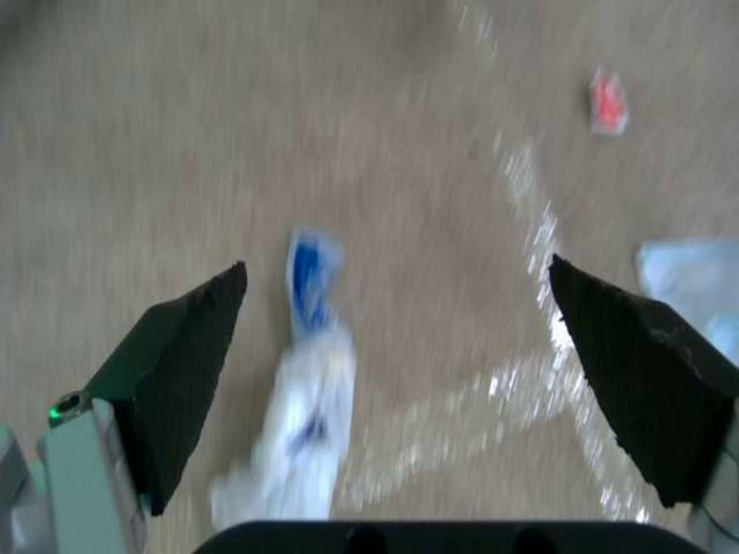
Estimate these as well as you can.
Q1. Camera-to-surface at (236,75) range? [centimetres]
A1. 33.3 cm

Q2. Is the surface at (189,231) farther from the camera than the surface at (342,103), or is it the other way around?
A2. The surface at (342,103)

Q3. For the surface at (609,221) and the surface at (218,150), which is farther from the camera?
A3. The surface at (609,221)

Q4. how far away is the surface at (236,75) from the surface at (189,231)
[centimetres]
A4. 11.8 cm

